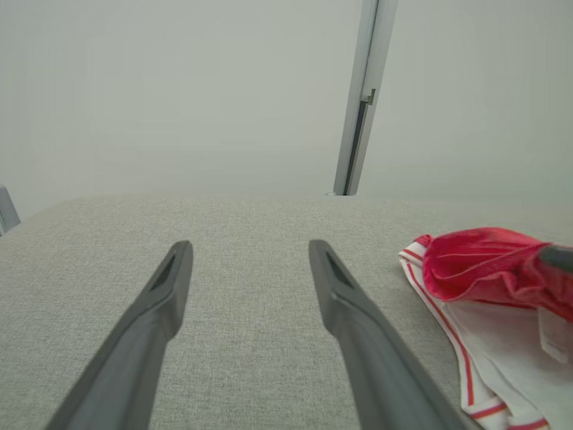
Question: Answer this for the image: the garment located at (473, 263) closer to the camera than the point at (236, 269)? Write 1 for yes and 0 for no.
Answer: 1

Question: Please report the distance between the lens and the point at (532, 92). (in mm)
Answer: 701 millimetres

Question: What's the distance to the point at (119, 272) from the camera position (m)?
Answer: 0.27 metres

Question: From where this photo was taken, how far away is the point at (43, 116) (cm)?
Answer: 68 centimetres

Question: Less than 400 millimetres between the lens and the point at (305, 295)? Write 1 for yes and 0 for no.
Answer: 1

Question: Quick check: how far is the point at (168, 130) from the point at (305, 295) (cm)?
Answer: 62 centimetres

